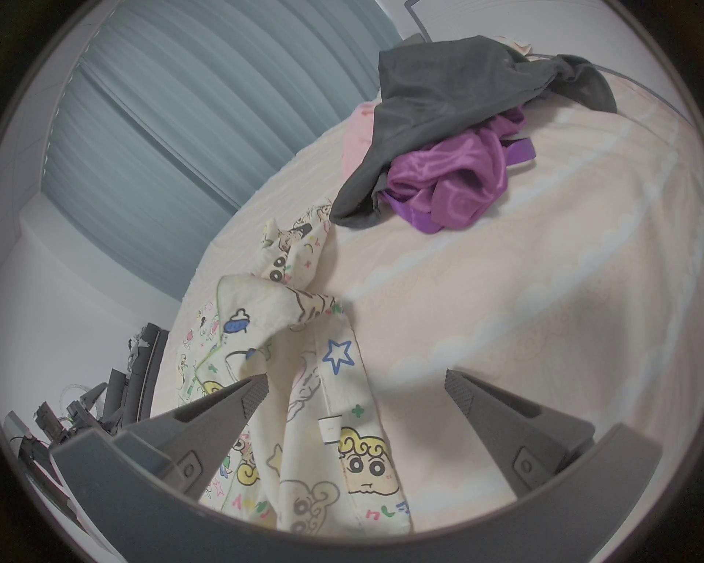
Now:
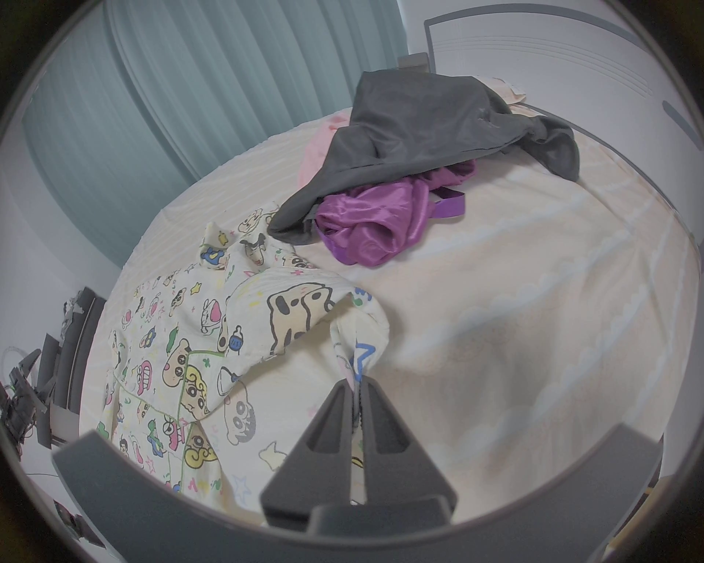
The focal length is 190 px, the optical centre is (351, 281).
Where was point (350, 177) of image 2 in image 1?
[413, 136]
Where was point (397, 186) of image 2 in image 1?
[463, 137]
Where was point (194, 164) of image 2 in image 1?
[231, 195]
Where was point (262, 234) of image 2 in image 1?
[325, 224]
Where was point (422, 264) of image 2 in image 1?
[516, 214]
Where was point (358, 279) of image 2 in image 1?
[453, 245]
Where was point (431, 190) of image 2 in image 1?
[498, 137]
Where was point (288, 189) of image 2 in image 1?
[335, 186]
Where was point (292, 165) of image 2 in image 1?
[330, 166]
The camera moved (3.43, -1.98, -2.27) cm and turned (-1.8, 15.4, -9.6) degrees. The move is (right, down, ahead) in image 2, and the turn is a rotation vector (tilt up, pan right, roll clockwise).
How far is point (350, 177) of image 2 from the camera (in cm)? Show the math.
Same point in image 1: (413, 136)
Lens distortion: too large to triangulate
Depth ≈ 14.6 cm
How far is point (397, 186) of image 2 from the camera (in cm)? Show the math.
Same point in image 1: (463, 137)
Lens distortion: too large to triangulate
Depth ≈ 15.1 cm
